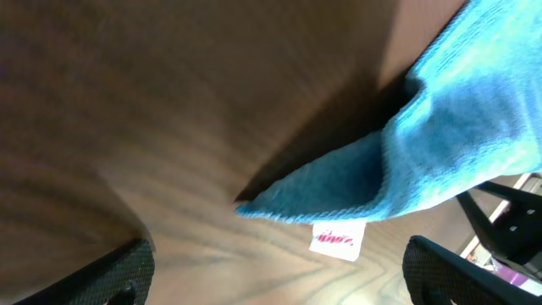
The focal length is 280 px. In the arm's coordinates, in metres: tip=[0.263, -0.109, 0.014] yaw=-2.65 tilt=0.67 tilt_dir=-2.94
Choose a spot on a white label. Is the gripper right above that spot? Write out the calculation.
White label: at (337, 235)
Spot straight below the gripper: (228, 200)
Error right in the picture: about 0.035 m
Error up in the picture: about -0.018 m
Picture right, in the arm's axes = (cos(yaw), sin(yaw)) = (cos(-2.65), sin(-2.65)) = (-0.882, -0.472)
Picture up, in the arm's axes = (-sin(yaw), cos(yaw)) = (0.472, -0.882)
Move = error right * picture right + error up * picture up = 0.035 * (-0.882, -0.472) + (-0.018) * (0.472, -0.882) = (-0.039, -0.001) m
Goal = tip + move = (0.263, -0.109) + (-0.039, -0.001) = (0.224, -0.110) m
Length of the move = sqrt((-0.039)^2 + (-0.001)^2) = 0.039 m
Lined up (within 0.02 m)? 0.039 >= 0.02, so no
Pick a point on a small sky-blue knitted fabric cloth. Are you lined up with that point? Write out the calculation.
Small sky-blue knitted fabric cloth: at (460, 139)
Spot straight below the gripper: (228, 200)
Error right in the picture: about 0.123 m
Error up in the picture: about 0.002 m
Picture right, in the arm's axes = (cos(yaw), sin(yaw)) = (cos(-2.65), sin(-2.65)) = (-0.882, -0.472)
Picture up, in the arm's axes = (-sin(yaw), cos(yaw)) = (0.472, -0.882)
Move = error right * picture right + error up * picture up = 0.123 * (-0.882, -0.472) + 0.002 * (0.472, -0.882) = (-0.108, -0.060) m
Goal = tip + move = (0.263, -0.109) + (-0.108, -0.060) = (0.155, -0.169) m
Length of the move = sqrt((-0.108)^2 + (-0.060)^2) = 0.124 m
Lined up (within 0.02 m)? 0.124 >= 0.02, so no
